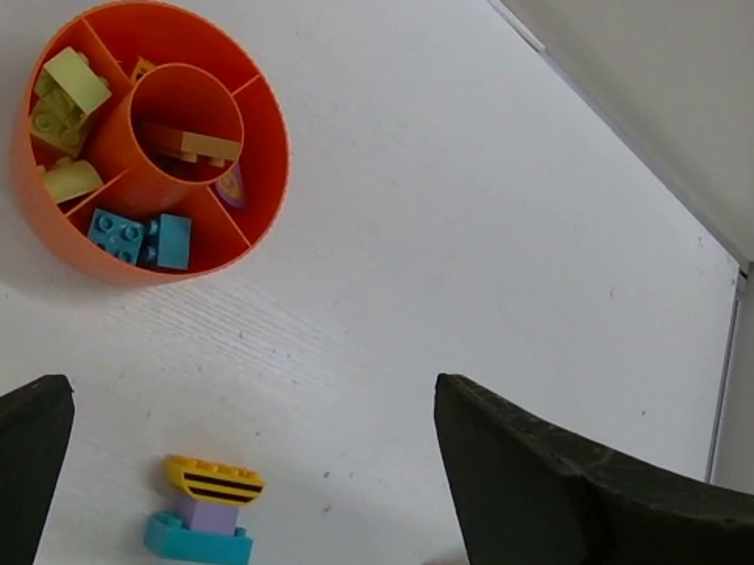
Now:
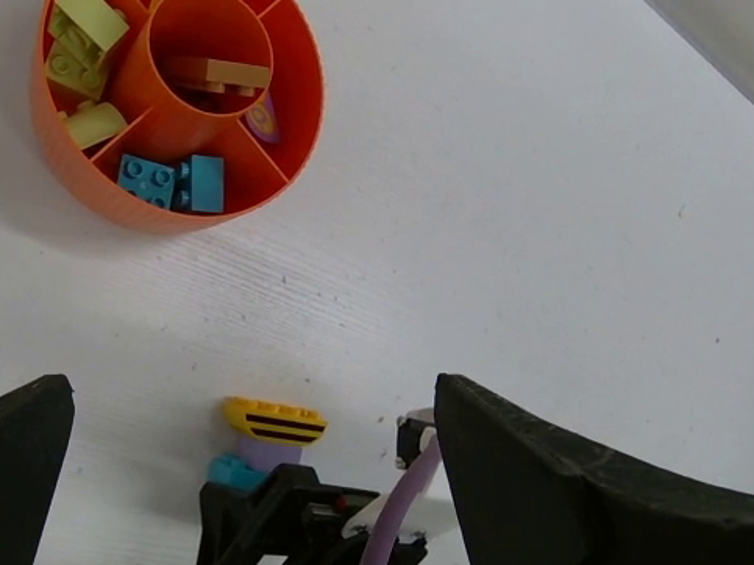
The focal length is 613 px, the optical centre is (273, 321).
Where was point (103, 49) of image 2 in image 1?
[85, 112]
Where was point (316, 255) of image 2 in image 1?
[273, 313]
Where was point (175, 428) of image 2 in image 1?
[125, 474]
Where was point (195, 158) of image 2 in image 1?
[165, 217]
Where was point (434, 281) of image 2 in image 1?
[383, 344]
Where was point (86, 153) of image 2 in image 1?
[61, 207]
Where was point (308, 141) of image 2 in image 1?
[272, 208]
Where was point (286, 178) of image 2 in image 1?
[249, 243]
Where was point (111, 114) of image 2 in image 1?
[88, 172]
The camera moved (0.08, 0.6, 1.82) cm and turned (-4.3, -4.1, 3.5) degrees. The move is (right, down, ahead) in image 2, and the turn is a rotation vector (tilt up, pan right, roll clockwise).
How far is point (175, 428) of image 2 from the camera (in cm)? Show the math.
Same point in image 1: (125, 474)
Lens distortion: small
With the camera's turn undone = (125, 474) rotated by (4.3, 4.1, -3.5) degrees = (181, 431)
Shift in x = 181 − 175 = 6 px, too small to triangulate
Depth by eye ≈ 39.2 cm
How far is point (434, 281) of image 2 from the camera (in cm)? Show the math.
Same point in image 1: (383, 344)
Lens distortion: small
With the camera's turn undone = (383, 344) rotated by (4.3, 4.1, -3.5) degrees = (429, 290)
Shift in y = 290 − 281 = 9 px, too small to triangulate
Depth by eye ≈ 48.5 cm
